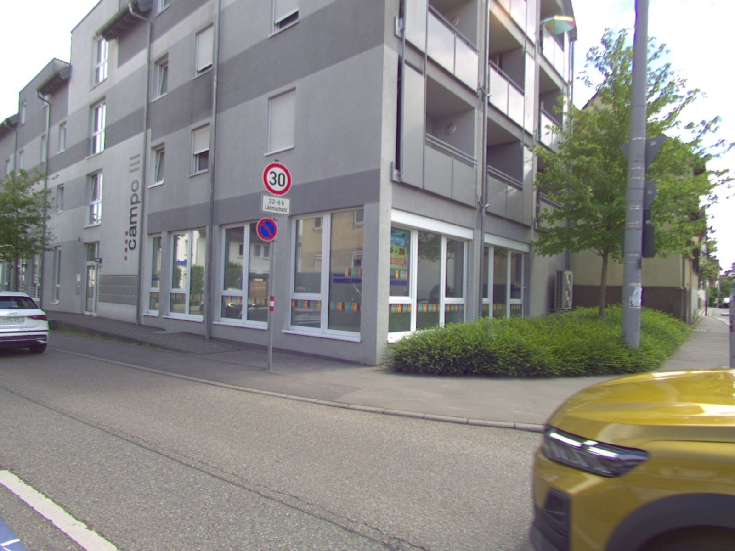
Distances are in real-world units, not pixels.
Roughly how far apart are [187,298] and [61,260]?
1113 centimetres

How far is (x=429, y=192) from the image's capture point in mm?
10102

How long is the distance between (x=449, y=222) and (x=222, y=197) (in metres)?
6.04

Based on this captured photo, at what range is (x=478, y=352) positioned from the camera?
7.94m

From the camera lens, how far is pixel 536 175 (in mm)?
14196

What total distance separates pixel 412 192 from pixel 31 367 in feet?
27.2

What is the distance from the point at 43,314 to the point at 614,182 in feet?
45.4

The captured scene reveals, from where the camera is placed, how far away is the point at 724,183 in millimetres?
11150

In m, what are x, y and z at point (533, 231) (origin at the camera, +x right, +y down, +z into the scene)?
(5.33, -1.38, 15.22)

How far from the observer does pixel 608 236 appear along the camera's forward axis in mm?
12601

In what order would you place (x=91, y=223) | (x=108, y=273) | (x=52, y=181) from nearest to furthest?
(x=108, y=273) < (x=91, y=223) < (x=52, y=181)

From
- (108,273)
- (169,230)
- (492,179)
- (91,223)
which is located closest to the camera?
(492,179)

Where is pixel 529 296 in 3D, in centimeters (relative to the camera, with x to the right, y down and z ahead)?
(516, 65, 1505)

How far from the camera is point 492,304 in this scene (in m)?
13.2

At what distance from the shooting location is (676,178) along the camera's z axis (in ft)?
42.8

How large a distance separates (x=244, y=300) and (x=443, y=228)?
5238 millimetres

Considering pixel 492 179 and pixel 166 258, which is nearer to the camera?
pixel 492 179

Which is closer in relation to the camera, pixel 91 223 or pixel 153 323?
pixel 153 323

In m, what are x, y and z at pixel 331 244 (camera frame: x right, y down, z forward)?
(-0.77, -0.64, 9.80)

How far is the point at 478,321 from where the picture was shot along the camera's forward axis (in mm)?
9991

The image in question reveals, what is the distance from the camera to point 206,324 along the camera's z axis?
39.7 feet

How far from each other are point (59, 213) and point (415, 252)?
1941 cm
